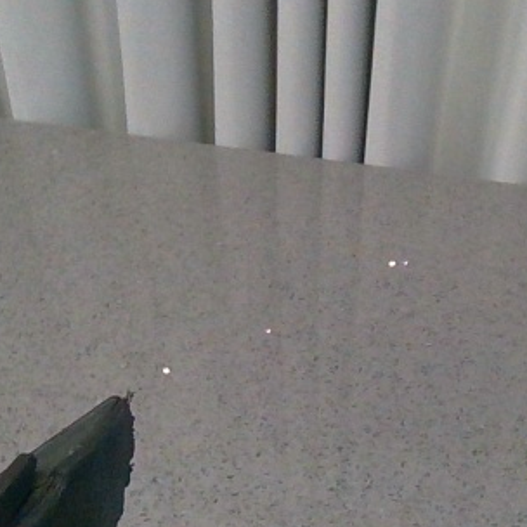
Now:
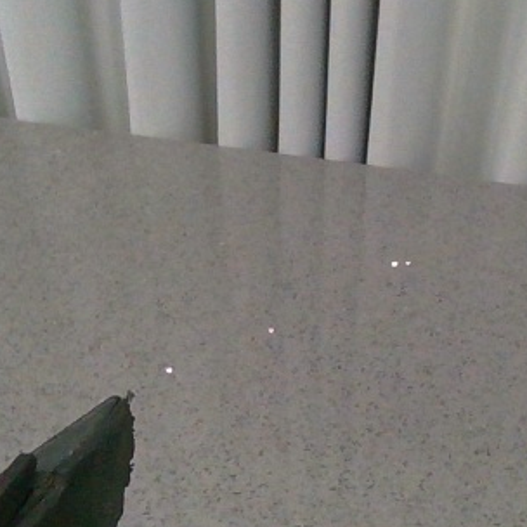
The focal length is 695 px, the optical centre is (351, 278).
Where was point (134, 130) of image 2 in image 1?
[131, 130]
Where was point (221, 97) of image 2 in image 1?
[218, 97]
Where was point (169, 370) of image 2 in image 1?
[166, 370]
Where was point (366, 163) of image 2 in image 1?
[364, 163]
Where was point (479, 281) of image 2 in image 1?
[477, 281]
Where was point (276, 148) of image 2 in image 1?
[273, 147]
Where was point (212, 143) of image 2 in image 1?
[209, 142]
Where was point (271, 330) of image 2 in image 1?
[268, 330]
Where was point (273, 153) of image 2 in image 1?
[270, 153]
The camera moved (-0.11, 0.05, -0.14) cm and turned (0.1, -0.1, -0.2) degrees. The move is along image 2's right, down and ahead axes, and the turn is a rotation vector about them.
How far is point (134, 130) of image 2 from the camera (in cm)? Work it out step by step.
In image 1: (131, 130)
Lens distortion: small
Without the rotation = (131, 130) rotated by (-0.1, 0.1, 0.2) degrees = (133, 131)
Parallax in x = 133 - 134 = -1 px, too small to triangulate
Depth by eye: about 75.2 cm
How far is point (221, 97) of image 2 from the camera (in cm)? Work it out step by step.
In image 1: (218, 97)
Lens distortion: small
Without the rotation = (218, 97) rotated by (-0.1, 0.1, 0.2) degrees = (220, 98)
Parallax in x = 220 - 221 = -1 px, too small to triangulate
Depth by eye: about 72.2 cm
